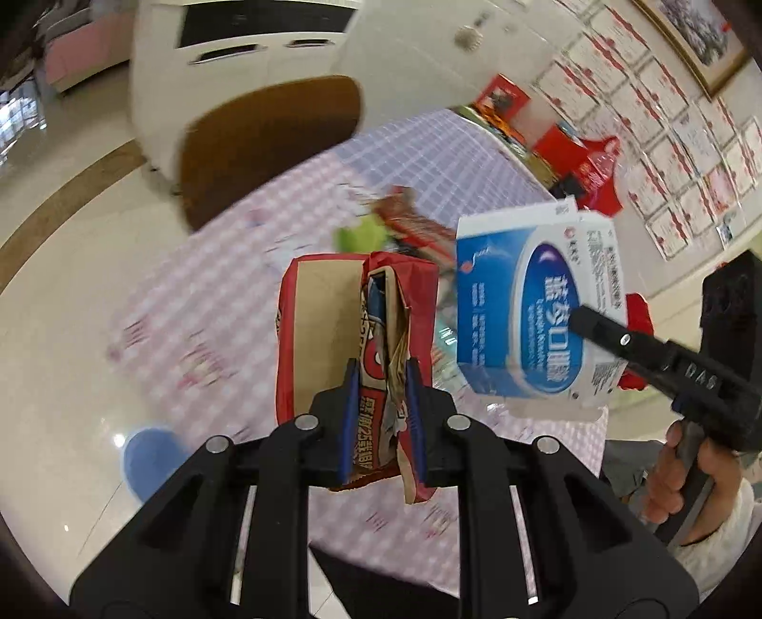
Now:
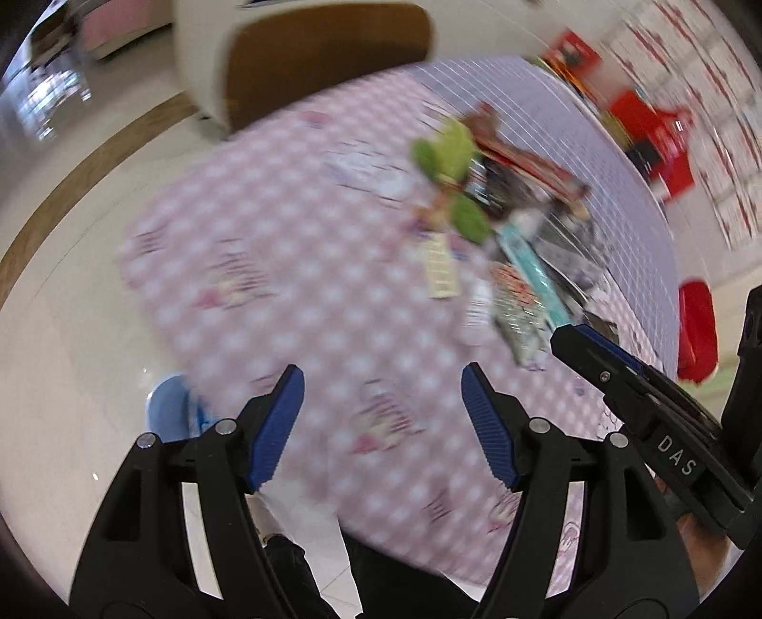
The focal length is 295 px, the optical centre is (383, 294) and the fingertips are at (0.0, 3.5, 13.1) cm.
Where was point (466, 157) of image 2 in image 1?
[379, 244]
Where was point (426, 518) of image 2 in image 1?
[370, 528]
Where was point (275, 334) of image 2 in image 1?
[242, 404]
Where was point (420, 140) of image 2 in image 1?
[342, 229]
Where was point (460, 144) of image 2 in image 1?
[373, 233]
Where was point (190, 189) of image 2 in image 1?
[161, 289]
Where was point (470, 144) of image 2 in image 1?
[383, 230]
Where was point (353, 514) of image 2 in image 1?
[313, 527]
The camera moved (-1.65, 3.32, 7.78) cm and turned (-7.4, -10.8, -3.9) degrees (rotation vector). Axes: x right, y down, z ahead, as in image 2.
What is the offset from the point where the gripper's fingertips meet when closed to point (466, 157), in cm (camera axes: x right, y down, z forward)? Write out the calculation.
In image 1: (379, 244)
Lens distortion: too large to triangulate
Estimated depth ≈ 25.3 cm
Right of the camera ≈ 7.9 cm
Down from the camera ≈ -13.0 cm
Offset = (right, down, depth) − fingertips = (7.9, -13.0, 25.3) − (0.0, 3.5, 13.1) = (7.9, -16.5, 12.2) cm
Between the fingers? no
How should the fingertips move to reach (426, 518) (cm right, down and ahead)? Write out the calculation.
In image 1: (370, 528)
Lens distortion: too large to triangulate
Estimated depth ≈ 17.6 cm
Right of the camera ≈ 3.3 cm
Down from the camera ≈ 17.3 cm
Offset = (right, down, depth) − fingertips = (3.3, 17.3, 17.6) − (0.0, 3.5, 13.1) = (3.3, 13.8, 4.5) cm
Between the fingers? no
